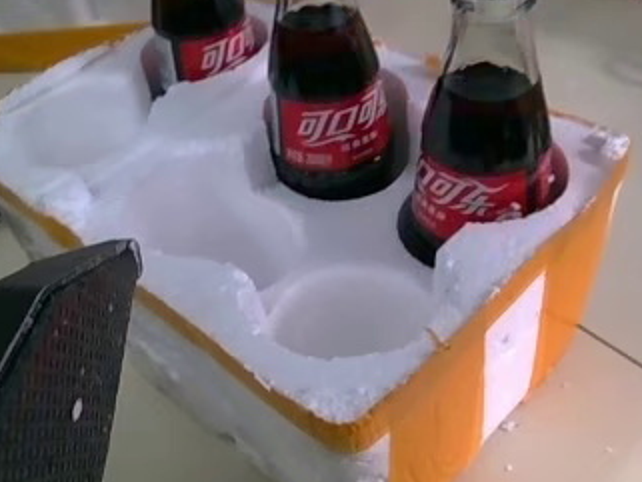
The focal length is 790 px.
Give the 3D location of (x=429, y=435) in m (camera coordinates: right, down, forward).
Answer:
(0.036, 0.064, 0.263)

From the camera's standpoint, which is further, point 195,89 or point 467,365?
point 195,89

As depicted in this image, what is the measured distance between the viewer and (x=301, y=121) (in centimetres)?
32.4

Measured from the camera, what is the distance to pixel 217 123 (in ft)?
1.147

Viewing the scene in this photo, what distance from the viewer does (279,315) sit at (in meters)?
0.292

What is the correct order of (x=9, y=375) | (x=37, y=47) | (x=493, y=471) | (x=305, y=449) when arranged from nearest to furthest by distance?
1. (x=9, y=375)
2. (x=305, y=449)
3. (x=493, y=471)
4. (x=37, y=47)

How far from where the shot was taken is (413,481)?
0.903 feet

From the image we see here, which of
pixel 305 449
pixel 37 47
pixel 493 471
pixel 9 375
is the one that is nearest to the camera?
pixel 9 375

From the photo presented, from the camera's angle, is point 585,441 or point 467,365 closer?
point 467,365

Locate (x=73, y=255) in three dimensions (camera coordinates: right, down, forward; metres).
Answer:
(-0.027, 0.002, 0.087)

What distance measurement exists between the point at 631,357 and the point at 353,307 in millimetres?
141

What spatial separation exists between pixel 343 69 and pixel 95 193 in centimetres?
11.2

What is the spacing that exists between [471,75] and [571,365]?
150 mm

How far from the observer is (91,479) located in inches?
3.25

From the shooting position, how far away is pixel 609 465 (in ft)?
1.032

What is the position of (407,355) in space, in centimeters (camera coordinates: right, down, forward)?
(2.6, 3.4, 23.9)

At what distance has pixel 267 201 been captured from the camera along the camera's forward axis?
344mm

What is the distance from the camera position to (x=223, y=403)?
0.297 m

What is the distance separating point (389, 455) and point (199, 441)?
0.392ft

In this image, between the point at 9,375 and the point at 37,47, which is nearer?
the point at 9,375

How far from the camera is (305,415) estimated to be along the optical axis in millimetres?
232

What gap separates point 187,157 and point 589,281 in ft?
0.570

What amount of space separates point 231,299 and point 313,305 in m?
0.039
